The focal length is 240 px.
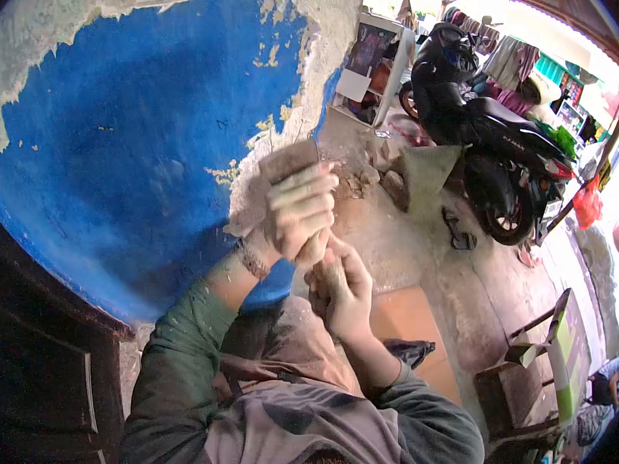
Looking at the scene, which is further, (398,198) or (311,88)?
(398,198)

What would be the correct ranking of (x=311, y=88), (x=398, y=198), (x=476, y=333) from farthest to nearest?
(x=398, y=198), (x=476, y=333), (x=311, y=88)

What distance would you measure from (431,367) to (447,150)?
1.21 metres

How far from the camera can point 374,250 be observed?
1.02 meters

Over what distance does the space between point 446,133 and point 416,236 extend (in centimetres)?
98.5

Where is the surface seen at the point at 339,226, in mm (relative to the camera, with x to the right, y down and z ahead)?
(134, -26, 1062)

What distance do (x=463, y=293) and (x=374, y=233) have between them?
58.6 centimetres

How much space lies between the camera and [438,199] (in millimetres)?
1253

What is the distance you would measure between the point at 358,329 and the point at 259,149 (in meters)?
0.23

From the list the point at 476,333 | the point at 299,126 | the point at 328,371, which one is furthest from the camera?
the point at 476,333

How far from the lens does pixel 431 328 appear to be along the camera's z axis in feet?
2.79

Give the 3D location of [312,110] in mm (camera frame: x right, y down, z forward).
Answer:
(5, -129, 231)

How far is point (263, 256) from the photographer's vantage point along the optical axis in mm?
287

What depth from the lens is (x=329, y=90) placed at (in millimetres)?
215

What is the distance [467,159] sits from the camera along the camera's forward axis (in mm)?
1262

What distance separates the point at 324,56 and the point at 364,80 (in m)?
1.62

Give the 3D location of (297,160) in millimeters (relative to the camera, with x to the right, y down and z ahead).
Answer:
(-14, -81, 262)

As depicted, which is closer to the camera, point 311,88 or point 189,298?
point 311,88

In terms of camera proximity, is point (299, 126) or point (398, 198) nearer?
point (299, 126)

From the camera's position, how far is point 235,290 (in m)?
0.28

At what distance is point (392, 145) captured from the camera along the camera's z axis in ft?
4.42

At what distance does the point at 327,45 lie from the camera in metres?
0.17

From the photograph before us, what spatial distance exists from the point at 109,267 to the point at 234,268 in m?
0.33
